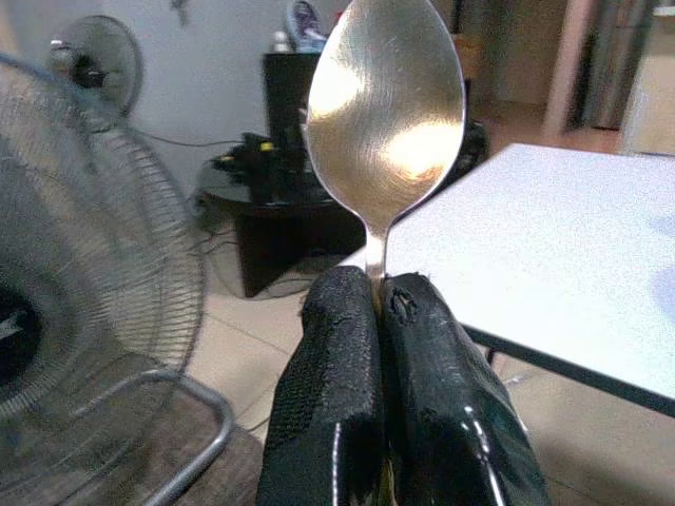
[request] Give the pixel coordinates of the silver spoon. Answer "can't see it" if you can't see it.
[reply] (388, 104)
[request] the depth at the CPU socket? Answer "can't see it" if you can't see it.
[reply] can't see it
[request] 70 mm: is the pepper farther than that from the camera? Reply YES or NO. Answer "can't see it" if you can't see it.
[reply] can't see it
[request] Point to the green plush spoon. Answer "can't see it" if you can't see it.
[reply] can't see it
